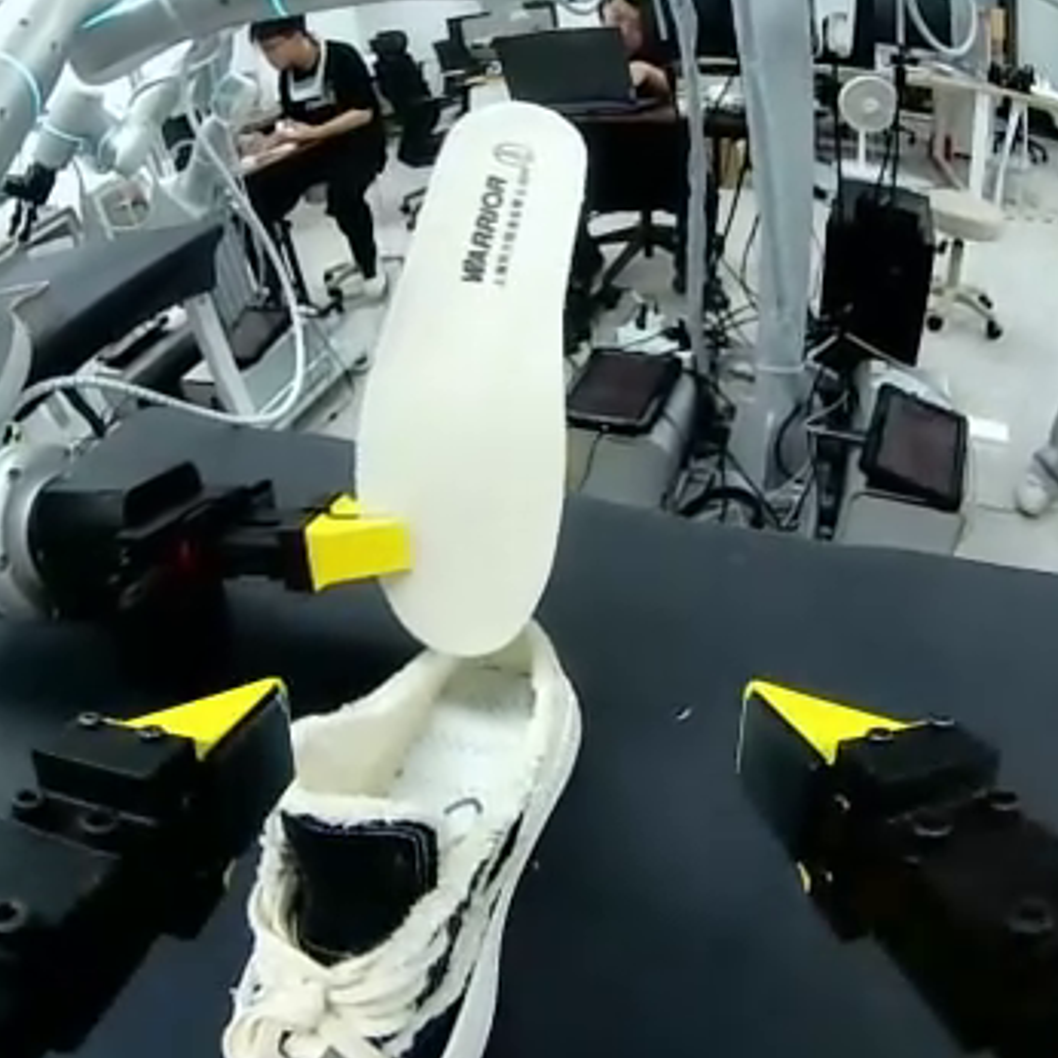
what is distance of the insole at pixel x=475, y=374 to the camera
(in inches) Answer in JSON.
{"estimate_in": 9.5}

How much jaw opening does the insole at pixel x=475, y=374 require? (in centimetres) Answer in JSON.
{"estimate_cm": 7.6}

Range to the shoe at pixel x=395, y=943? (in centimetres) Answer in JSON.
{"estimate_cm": 15.1}

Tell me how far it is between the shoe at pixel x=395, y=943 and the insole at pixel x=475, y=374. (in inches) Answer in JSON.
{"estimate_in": 7.9}

